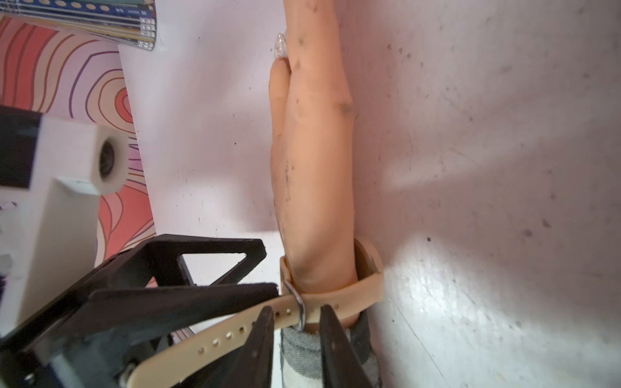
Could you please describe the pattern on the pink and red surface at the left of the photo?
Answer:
Wavy, curving lines and bands
Need the farther of the point at (157, 174) and the point at (462, 122) from the camera.
Answer:
The point at (157, 174).
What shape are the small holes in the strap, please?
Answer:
The small holes in the strap are round.
distance camera the buckle @ (298, 298)
Roughly is fine. Spell it out.
Answer:
One hundred six millimetres.
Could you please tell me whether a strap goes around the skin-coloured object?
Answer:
Yes, a beige strap goes around it.
